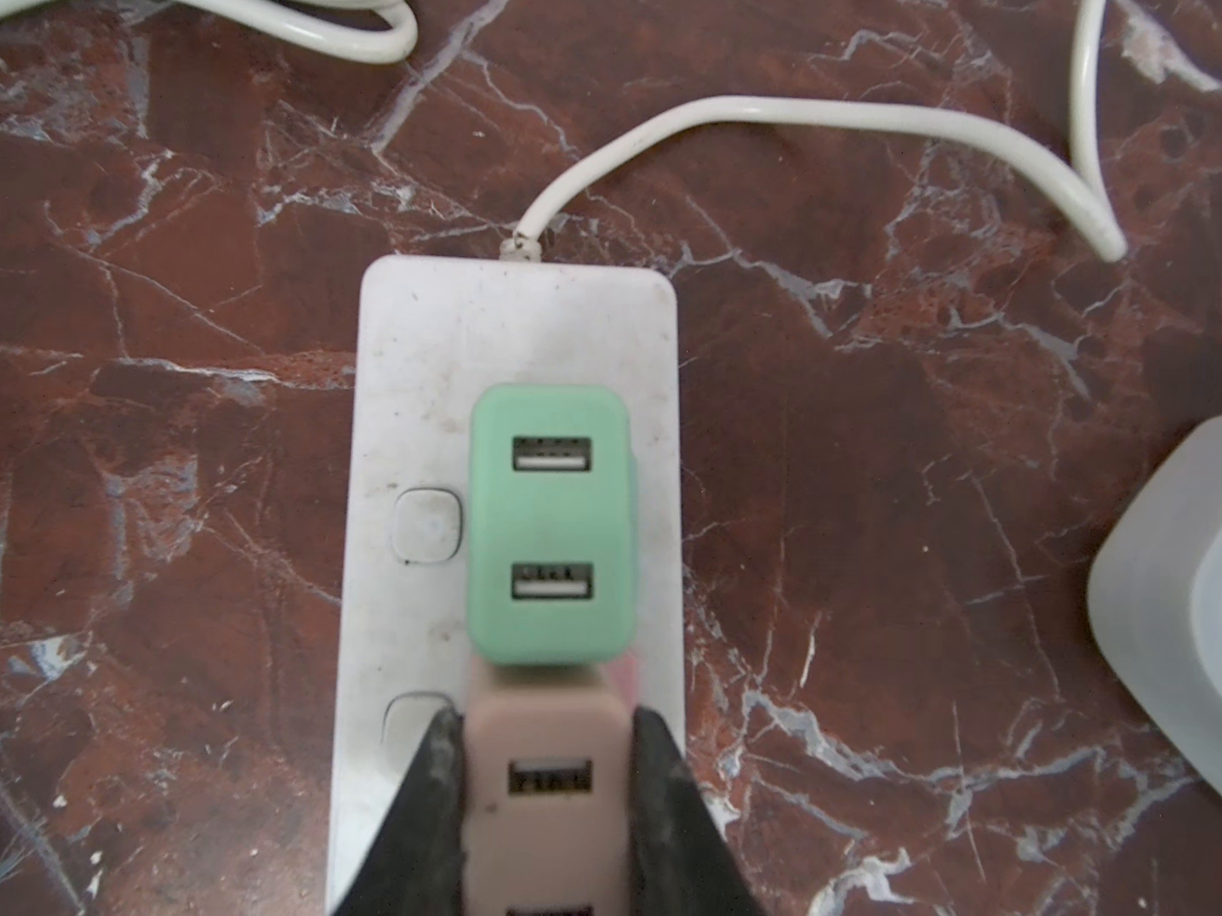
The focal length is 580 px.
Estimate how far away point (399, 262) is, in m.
0.139
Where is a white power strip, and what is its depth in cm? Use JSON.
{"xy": [514, 320], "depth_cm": 13.9}
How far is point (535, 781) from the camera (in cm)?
7.7
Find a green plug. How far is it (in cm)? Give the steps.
Location: (545, 526)
Edge pixels: (469, 523), (636, 523)
Size in the image = 636 - 469 = 167 px
True size: about 2.6 cm
Depth = focal length * true size / size in the image = 580 * 2.6 / 167 = 9.0 cm
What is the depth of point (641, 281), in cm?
14.4
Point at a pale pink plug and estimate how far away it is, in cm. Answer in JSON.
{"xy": [544, 788], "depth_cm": 7.6}
